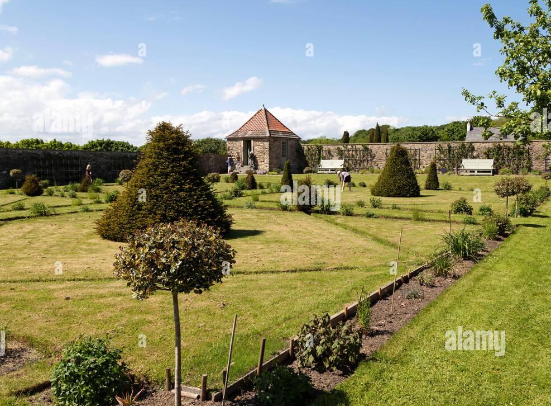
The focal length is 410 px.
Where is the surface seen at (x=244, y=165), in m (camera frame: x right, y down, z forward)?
(-3.22, -4.03, 45.12)

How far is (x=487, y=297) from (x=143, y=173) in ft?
33.2

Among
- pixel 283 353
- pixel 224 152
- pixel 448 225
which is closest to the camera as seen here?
pixel 283 353

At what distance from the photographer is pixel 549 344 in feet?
20.3

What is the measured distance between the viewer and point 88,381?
16.1ft

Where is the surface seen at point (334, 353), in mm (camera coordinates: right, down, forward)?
(836, 2112, 5641)

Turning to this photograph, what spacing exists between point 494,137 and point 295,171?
2234 cm

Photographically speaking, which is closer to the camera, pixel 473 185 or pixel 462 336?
pixel 462 336

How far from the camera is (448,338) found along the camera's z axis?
652cm

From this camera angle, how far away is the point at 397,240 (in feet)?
47.5

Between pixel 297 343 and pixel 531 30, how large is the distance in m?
10.4

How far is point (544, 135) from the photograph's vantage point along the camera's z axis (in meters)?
11.2

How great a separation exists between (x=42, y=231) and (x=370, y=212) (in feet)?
45.5

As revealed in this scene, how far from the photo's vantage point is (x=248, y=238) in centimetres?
1477

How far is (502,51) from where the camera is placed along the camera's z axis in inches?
432

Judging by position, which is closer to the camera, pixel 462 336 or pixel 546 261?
pixel 462 336

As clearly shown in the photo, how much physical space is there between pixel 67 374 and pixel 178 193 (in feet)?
26.6

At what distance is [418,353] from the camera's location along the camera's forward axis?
6062 mm

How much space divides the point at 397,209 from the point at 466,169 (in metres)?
23.1

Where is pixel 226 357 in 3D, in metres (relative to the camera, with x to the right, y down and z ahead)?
(-0.71, 2.29, 6.06)

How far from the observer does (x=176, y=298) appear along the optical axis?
4692 mm

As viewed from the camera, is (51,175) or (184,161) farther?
(51,175)

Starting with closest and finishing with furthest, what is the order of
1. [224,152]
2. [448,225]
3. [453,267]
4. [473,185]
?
[453,267] < [448,225] < [473,185] < [224,152]
